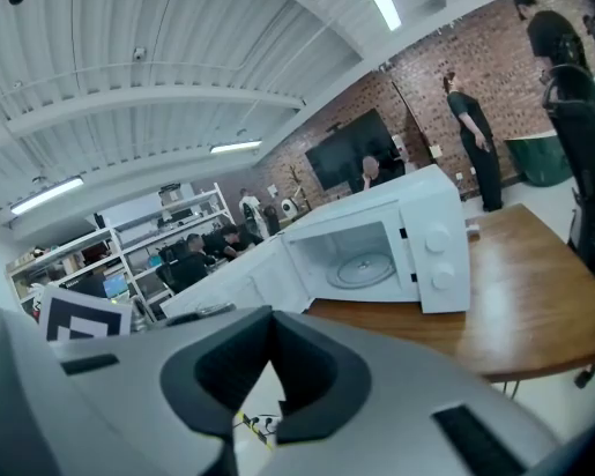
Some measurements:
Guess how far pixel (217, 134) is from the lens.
roughly 2864 millimetres
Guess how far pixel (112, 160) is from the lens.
roughly 1693 millimetres
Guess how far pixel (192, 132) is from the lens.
roughly 2360 millimetres
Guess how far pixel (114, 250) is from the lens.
roughly 1743 millimetres
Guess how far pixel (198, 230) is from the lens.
roughly 3798 millimetres
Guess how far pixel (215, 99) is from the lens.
roughly 1715 millimetres
